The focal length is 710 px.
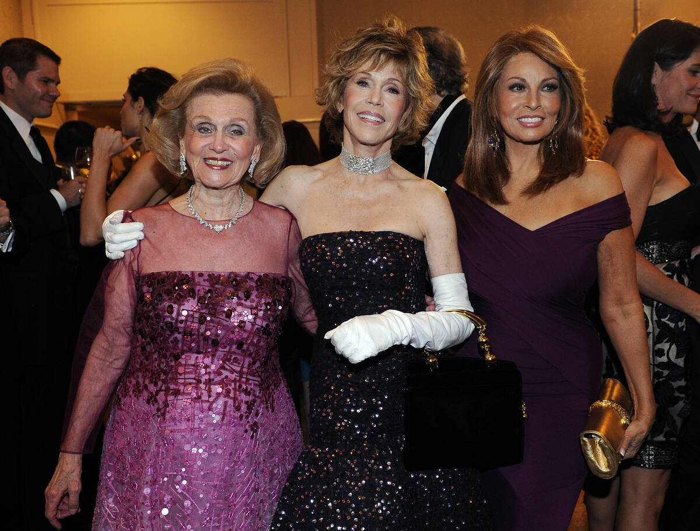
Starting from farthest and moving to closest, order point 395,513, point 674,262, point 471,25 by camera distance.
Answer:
point 471,25, point 674,262, point 395,513

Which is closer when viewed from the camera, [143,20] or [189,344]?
[189,344]

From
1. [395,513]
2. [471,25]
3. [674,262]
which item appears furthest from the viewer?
[471,25]

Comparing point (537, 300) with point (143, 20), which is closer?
point (537, 300)

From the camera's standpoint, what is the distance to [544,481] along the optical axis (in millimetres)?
2023

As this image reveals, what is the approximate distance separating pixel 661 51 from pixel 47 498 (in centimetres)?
255

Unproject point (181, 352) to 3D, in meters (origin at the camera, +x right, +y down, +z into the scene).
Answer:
(-0.44, 0.23, 1.85)

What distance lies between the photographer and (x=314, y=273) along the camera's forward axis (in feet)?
6.53

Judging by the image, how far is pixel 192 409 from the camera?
1.83 meters

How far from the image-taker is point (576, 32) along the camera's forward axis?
545cm

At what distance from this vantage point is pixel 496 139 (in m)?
2.29

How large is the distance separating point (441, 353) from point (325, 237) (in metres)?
0.50

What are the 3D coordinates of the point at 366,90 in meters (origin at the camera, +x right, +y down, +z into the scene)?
(0.05, -0.51, 2.04)

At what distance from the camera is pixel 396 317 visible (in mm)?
1784

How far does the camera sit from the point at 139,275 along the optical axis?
190 cm

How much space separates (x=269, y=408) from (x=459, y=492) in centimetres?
56

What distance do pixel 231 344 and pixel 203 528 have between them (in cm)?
46

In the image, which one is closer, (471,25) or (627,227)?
(627,227)

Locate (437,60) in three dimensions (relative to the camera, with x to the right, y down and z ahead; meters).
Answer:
(0.37, -0.86, 2.96)

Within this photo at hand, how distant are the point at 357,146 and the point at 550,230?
63 centimetres

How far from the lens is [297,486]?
1.86 m

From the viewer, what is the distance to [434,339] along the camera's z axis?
71.6 inches

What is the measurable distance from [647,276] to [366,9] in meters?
4.41
